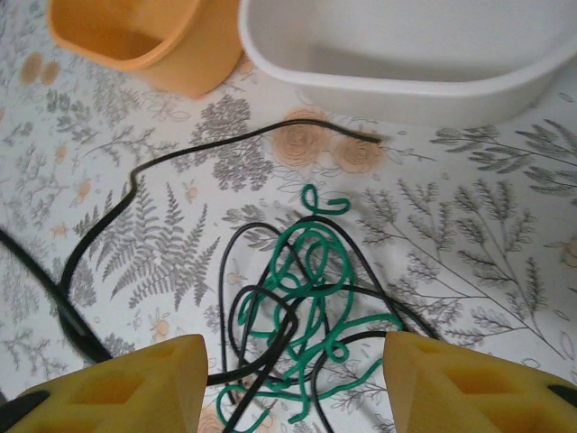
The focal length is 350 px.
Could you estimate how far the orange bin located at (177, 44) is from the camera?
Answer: About 20.7 centimeters from the camera.
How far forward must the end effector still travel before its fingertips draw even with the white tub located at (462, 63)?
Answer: Around 14.3 centimeters to go.
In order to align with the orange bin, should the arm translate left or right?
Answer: Should be left.
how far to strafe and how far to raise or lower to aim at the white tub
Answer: 9.6 centimeters right and 6.7 centimeters up, roughly.
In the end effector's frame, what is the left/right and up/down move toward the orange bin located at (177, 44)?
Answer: Shift 6.8 centimeters left and 7.6 centimeters up.
